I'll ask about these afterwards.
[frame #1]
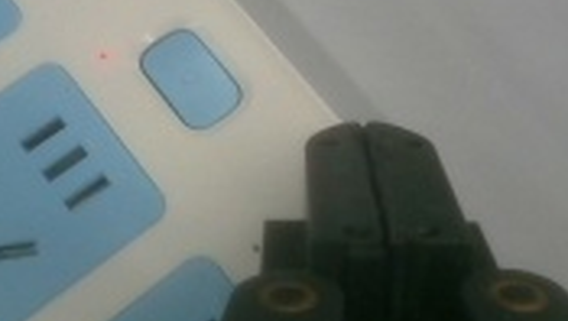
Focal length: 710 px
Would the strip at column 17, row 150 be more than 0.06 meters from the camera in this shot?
Yes

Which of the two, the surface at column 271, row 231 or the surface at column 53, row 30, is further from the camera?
My answer is the surface at column 53, row 30.

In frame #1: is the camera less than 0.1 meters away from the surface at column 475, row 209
No

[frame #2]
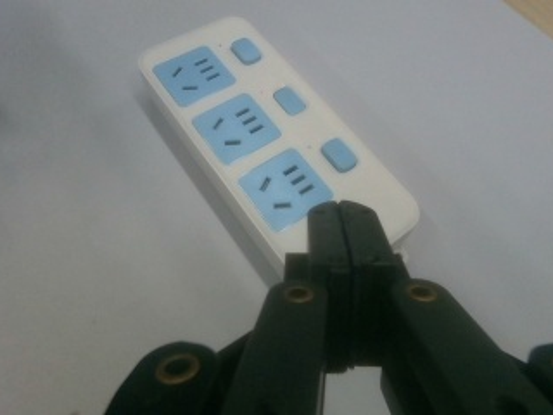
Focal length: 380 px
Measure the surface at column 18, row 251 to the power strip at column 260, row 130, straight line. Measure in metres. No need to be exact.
Best guess: 0.13 meters.

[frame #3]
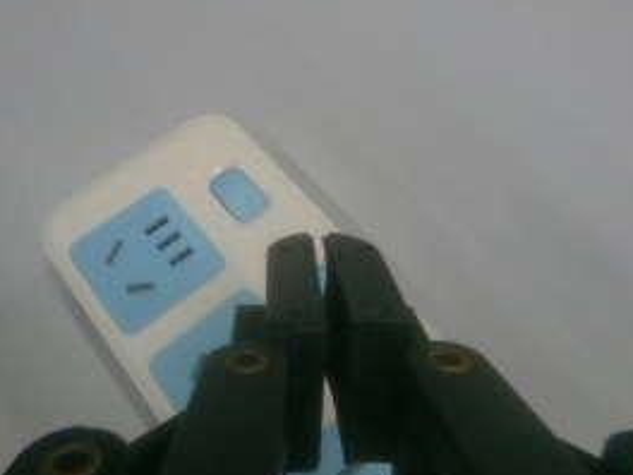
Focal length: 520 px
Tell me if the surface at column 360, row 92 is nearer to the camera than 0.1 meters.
No

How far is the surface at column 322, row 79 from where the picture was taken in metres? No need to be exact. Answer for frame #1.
Looks like 0.15 meters.

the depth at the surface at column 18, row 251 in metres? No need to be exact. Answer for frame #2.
Maybe 0.19 meters.

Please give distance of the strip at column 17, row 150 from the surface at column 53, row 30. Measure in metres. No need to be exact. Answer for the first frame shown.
Around 0.02 meters.

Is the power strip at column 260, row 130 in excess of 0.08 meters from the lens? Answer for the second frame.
Yes

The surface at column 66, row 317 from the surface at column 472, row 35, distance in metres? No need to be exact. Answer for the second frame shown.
Looks like 0.31 meters.

